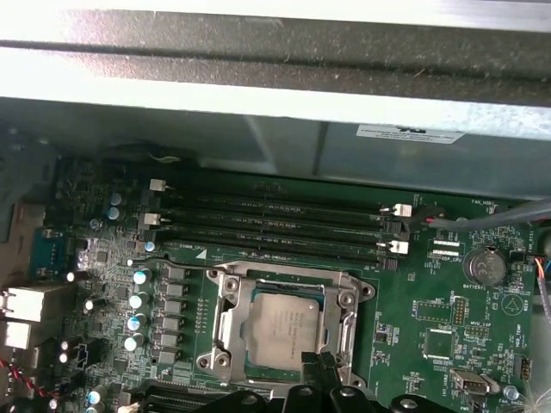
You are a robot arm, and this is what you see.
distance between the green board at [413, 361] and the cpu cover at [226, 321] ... 0.113 m
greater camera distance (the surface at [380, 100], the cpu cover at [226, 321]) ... The cpu cover at [226, 321]
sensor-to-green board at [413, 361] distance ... 0.200 m
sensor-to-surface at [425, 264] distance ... 0.202 m
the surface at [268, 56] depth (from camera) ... 0.062 m
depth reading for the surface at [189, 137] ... 0.158 m
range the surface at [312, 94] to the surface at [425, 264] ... 0.171 m
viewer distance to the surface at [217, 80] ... 0.064 m
